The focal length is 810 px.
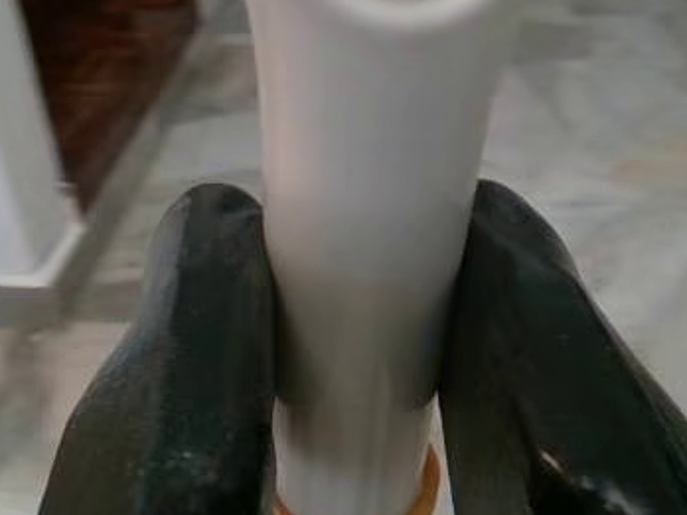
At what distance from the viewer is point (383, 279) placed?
0.077 metres

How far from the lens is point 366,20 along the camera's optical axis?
0.060 m

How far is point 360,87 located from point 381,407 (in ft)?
0.136

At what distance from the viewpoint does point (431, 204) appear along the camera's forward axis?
2.91 inches

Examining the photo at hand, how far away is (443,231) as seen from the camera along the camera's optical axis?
78 mm

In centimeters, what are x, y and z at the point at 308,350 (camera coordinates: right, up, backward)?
(-0.4, -0.9, -8.5)

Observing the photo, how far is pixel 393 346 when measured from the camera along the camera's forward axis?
0.084 metres

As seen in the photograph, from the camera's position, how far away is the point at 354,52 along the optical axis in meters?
0.061

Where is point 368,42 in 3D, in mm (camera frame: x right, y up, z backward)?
(2, 16, -61)

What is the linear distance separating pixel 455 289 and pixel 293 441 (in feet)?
0.087

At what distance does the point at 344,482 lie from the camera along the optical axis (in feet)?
0.332

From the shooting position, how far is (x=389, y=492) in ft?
0.347

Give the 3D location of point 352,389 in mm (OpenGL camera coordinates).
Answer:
(1, -14, -88)

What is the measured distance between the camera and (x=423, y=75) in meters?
0.063
